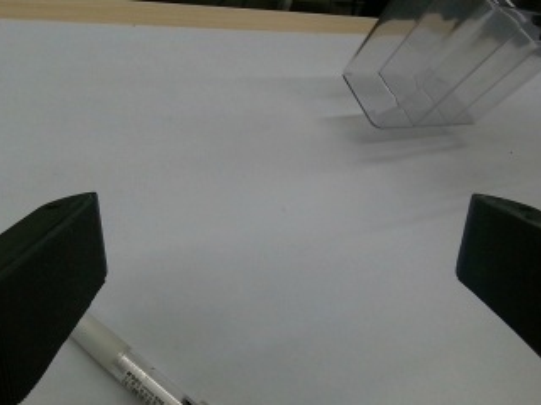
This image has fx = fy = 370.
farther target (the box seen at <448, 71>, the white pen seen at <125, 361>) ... the box
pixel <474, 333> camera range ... 0.211 m
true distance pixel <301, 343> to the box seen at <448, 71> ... 0.218 m
